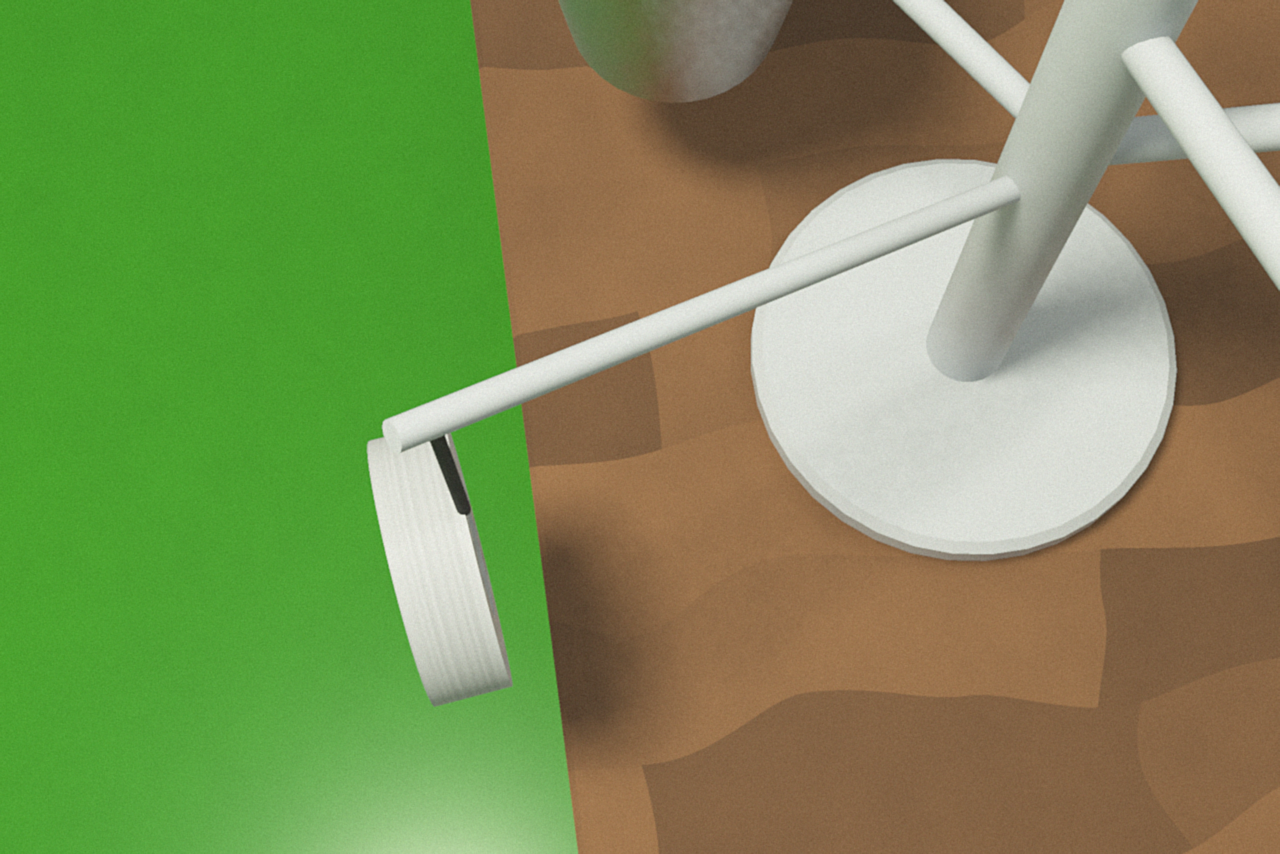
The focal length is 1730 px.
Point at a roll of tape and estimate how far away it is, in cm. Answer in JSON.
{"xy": [438, 575], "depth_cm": 38.5}
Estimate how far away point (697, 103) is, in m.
0.570
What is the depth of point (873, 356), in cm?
52.7
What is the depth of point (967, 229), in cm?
54.0
